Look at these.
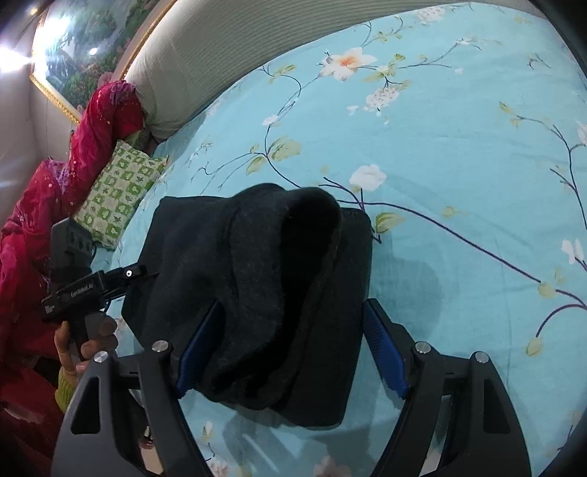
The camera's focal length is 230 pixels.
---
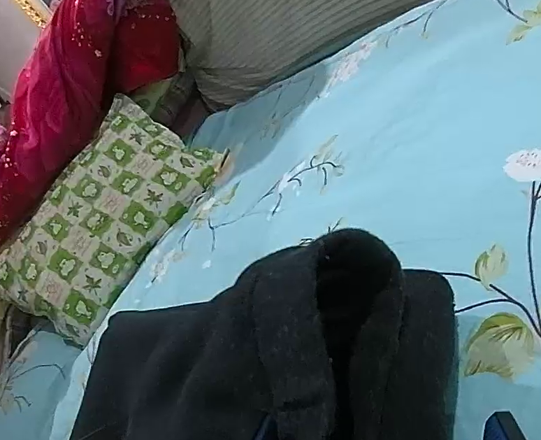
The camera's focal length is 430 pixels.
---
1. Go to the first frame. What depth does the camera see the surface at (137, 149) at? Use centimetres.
67.0
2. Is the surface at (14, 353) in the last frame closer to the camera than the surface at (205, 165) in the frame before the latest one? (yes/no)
No.
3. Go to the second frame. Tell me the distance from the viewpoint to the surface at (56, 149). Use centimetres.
60.2
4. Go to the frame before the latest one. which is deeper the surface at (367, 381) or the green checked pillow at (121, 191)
green checked pillow at (121, 191)
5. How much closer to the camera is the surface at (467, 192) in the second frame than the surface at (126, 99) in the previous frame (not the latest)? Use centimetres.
26.2
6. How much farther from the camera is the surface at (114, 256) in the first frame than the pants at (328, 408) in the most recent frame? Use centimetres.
36.5
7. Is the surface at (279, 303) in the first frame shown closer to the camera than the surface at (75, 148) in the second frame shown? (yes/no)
Yes.
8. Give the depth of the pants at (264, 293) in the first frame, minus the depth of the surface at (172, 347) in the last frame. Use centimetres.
-10.8
